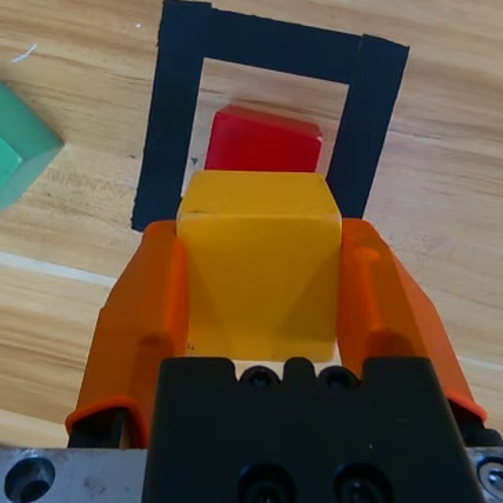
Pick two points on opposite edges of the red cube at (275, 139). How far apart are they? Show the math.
Actual span ≈ 4.0 cm
Opposite edges: (209, 137), (321, 141)
Span in the image = √((321 − 209)² + (141 − 137)²) = 112 px
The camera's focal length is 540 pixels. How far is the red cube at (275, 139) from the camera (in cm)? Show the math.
Depth = focal length × actual span ÷ span in the image = 540 × 4.0 ÷ 112 = 19.3 cm
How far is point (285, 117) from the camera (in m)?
0.226
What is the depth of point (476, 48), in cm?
21.6
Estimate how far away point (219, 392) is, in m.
0.077
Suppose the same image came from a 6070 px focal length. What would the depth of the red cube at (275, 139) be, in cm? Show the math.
Depth = focal length × actual span ÷ span in the image = 6070 × 4.0 ÷ 112 = 216.8 cm
